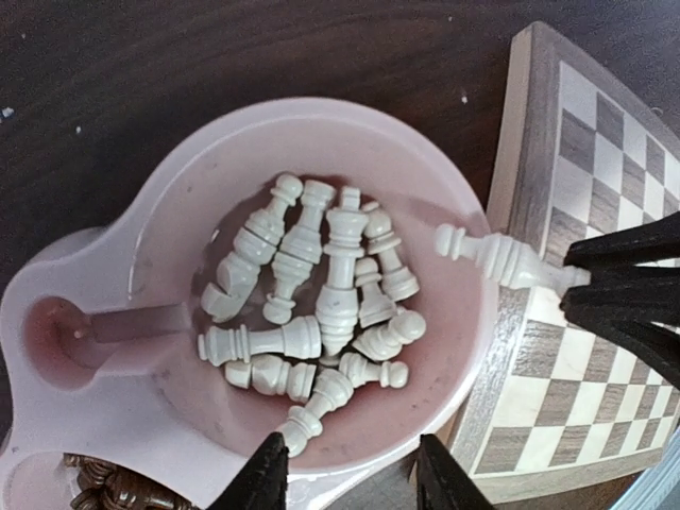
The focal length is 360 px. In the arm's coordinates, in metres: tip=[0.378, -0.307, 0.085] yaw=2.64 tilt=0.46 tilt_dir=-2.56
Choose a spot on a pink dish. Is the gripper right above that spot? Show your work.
Pink dish: at (138, 404)
Where the gripper would land: (329, 398)
Offset right in the image: about -0.069 m
Offset up in the image: about 0.005 m
Image right, in the arm's axes = (cos(yaw), sin(yaw)) = (cos(2.64), sin(2.64)) = (-0.877, 0.481)
Image up, in the arm's axes = (-sin(yaw), cos(yaw)) = (-0.481, -0.877)
Move = offset right * image right + offset up * image up = -0.069 * (-0.877, 0.481) + 0.005 * (-0.481, -0.877) = (0.058, -0.038) m
Goal = tip + move = (0.378, -0.307) + (0.058, -0.038) = (0.436, -0.345) m
Length of the move = sqrt(0.058^2 + (-0.038)^2) = 0.069 m
Lined up (within 0.02 m)? 0.069 >= 0.02, so no
